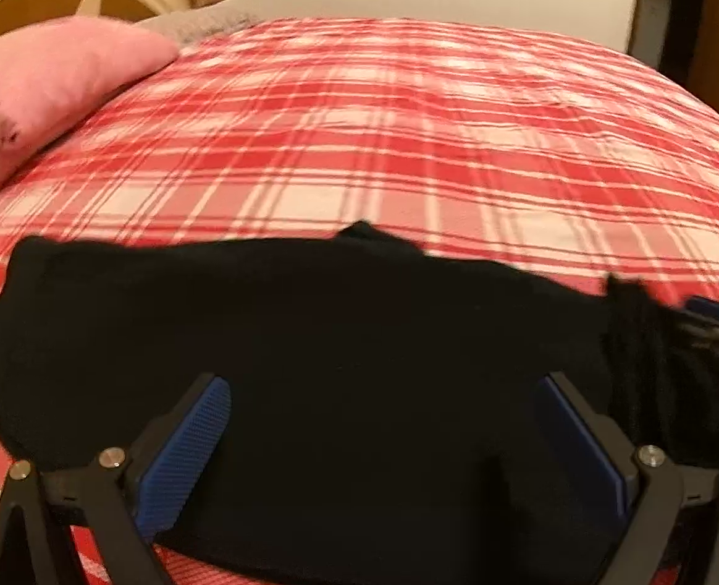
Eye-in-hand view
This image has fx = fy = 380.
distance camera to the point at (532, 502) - 10 cm
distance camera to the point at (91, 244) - 17 cm
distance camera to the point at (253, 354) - 14 cm
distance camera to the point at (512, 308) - 15 cm
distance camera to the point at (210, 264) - 16 cm
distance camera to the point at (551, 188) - 26 cm
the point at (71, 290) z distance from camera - 15 cm
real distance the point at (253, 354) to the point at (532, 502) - 11 cm
